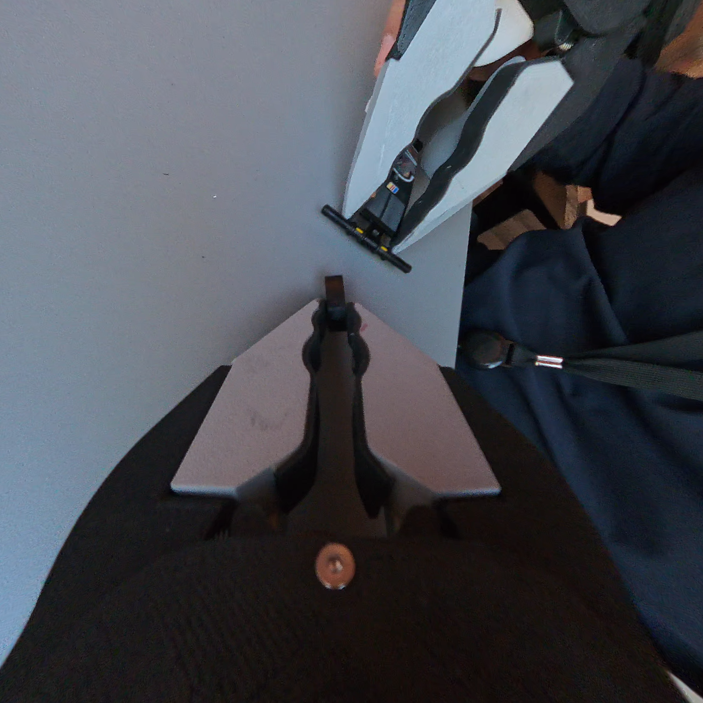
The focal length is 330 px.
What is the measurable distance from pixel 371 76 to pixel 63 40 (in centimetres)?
16.4

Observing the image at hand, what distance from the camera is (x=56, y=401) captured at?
91mm

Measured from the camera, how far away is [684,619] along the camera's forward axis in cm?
20.0

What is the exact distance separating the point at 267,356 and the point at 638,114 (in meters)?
0.423

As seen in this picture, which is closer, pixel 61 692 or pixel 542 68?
pixel 61 692

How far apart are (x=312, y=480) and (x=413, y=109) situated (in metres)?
0.144

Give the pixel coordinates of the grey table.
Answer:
(114,197)

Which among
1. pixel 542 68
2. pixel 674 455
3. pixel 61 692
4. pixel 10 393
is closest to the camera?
pixel 61 692

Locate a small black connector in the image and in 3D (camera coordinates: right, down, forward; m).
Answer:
[334,289], at (-0.008, -0.027, 0.139)

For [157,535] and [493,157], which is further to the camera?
[493,157]

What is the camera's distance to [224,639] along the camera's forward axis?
4.4cm

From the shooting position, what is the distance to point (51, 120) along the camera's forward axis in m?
0.096

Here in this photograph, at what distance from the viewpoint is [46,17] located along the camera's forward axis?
9.8cm

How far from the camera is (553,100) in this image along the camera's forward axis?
0.464 ft

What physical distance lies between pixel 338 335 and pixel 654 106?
1.269 ft

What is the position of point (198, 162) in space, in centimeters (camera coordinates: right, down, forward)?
(-6.1, -7.6, 12.5)

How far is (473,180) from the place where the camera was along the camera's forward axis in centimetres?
15.3

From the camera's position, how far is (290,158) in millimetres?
154

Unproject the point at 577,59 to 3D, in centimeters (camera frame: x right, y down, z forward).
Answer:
(9.3, -12.1, 13.5)
